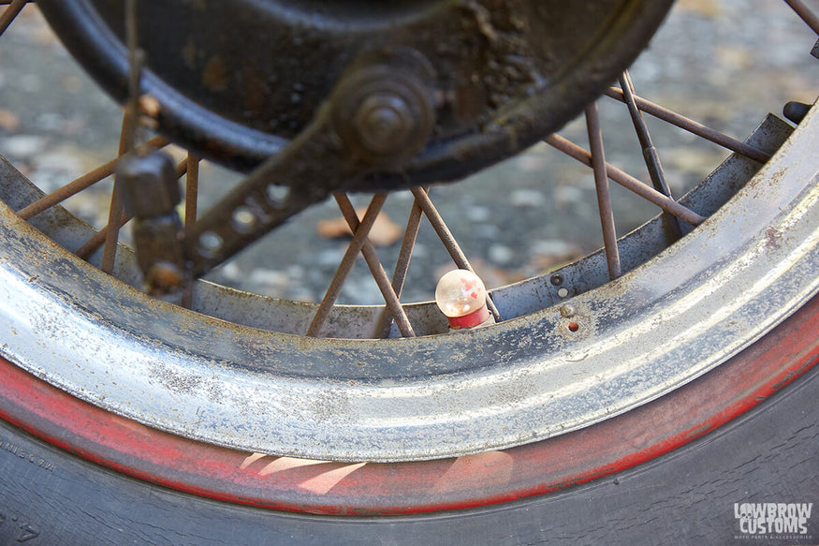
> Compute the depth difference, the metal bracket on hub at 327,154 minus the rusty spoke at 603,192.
My estimate is -129 millimetres.
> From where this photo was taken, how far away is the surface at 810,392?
The camera is 451 millimetres from the surface at 810,392.
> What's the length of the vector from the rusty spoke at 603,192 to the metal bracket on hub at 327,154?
169 millimetres or so.
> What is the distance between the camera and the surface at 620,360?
Roughly 471 millimetres.
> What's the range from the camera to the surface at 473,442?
469 millimetres, roughly.
